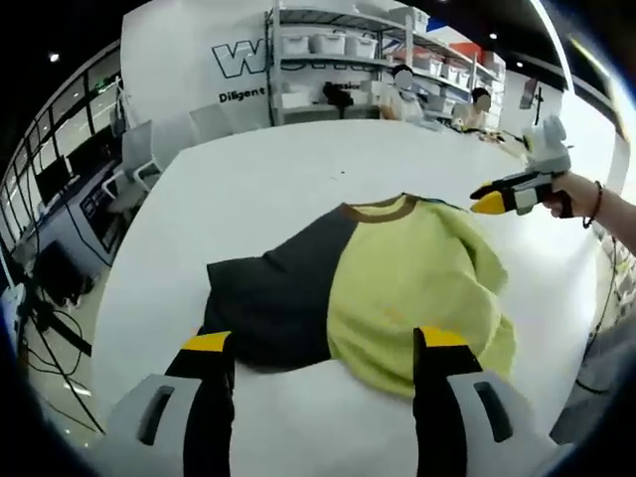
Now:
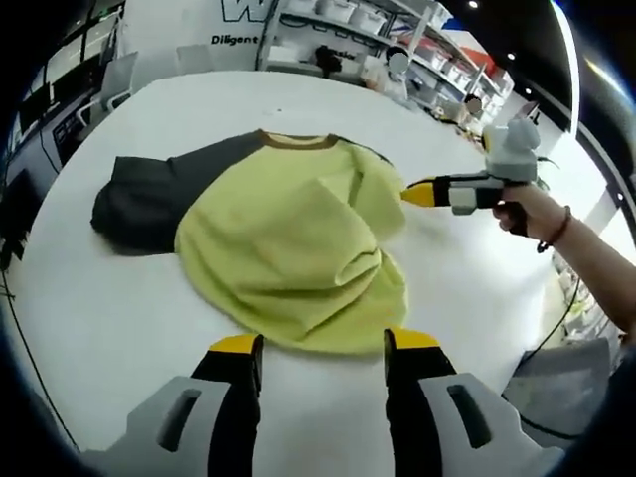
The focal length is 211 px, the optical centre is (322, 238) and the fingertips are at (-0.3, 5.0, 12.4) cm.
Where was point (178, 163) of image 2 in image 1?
[280, 258]
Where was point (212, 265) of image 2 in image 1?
[385, 365]
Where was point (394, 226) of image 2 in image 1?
[501, 284]
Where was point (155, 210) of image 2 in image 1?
[289, 318]
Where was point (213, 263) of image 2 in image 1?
[385, 363]
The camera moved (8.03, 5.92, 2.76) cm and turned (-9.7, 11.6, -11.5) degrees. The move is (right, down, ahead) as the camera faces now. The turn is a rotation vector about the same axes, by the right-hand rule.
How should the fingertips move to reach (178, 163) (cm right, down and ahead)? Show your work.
In image 1: (280, 258)
Lens distortion: too large to triangulate
Depth: about 19.9 cm
Right of the camera: about -17.4 cm
Down from the camera: about -9.0 cm
Offset = (right, down, depth) - fingertips = (-17.4, -9.0, 19.9) - (-0.3, 5.0, 12.4) = (-17.1, -14.0, 7.5) cm
Between the fingers? no
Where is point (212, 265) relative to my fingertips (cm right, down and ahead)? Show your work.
In image 1: (385, 365)
Lens distortion: too large to triangulate
Depth: about 13.6 cm
Right of the camera: about -8.0 cm
Down from the camera: about 2.0 cm
Offset = (right, down, depth) - fingertips = (-8.0, 2.0, 13.6) - (-0.3, 5.0, 12.4) = (-7.7, -3.0, 1.2) cm
Between the fingers? no
